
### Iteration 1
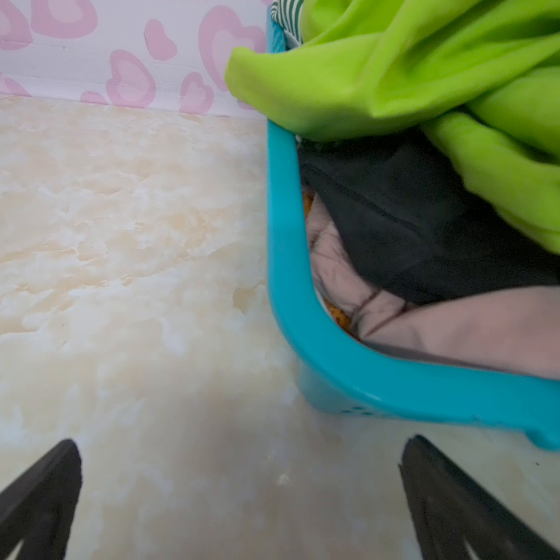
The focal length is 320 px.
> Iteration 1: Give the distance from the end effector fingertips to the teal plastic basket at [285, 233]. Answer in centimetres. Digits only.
6.5

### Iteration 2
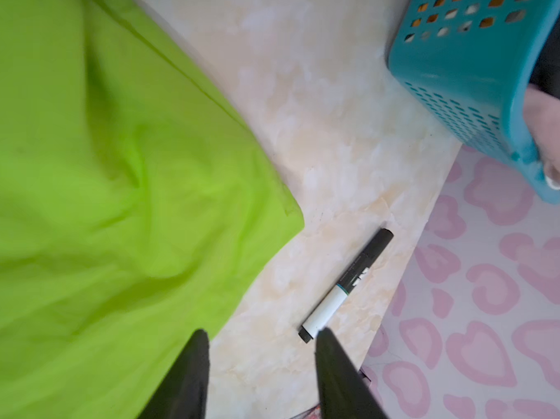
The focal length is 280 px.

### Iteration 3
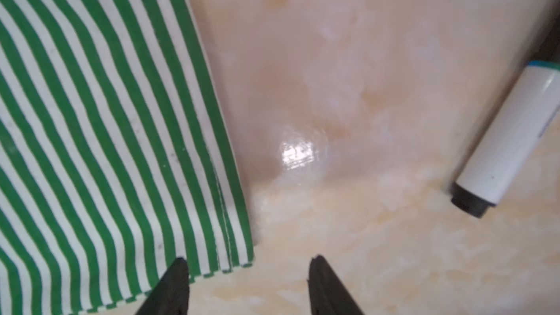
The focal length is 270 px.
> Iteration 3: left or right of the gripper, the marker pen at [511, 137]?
right
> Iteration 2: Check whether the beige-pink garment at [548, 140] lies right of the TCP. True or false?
true
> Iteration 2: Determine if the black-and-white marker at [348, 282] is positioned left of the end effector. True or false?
false
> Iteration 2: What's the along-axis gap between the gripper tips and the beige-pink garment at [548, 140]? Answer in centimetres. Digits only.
9.9
